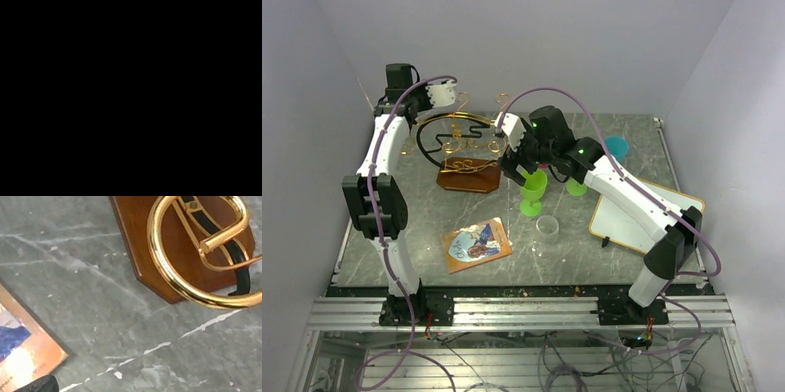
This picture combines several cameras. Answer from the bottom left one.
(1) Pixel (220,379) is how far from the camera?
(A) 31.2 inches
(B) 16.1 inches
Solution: (B) 16.1 inches
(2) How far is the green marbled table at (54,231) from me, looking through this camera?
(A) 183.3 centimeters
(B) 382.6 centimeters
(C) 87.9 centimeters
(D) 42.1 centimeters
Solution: (D) 42.1 centimeters
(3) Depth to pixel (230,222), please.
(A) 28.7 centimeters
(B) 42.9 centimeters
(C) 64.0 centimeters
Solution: (B) 42.9 centimeters
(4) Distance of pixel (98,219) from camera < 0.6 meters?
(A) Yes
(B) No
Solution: (A) Yes
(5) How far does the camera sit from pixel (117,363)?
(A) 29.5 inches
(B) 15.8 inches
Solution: (B) 15.8 inches
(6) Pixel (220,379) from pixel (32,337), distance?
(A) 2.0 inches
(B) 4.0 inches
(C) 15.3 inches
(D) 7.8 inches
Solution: (D) 7.8 inches
